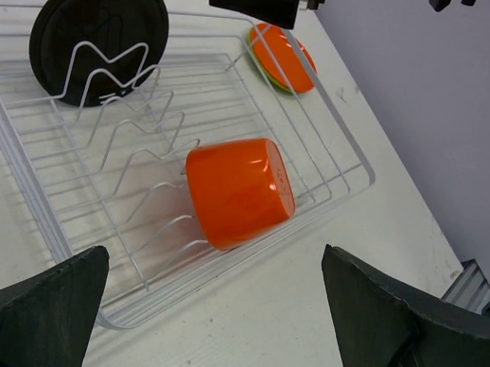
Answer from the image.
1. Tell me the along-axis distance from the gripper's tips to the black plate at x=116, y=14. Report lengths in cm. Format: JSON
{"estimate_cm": 29.6}
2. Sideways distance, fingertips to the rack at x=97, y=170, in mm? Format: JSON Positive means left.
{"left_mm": 134}
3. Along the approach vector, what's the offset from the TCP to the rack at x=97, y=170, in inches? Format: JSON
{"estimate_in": 8.5}
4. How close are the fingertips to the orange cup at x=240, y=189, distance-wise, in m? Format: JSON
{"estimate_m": 0.195}
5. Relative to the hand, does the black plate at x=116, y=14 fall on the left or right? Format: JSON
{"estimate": "left"}
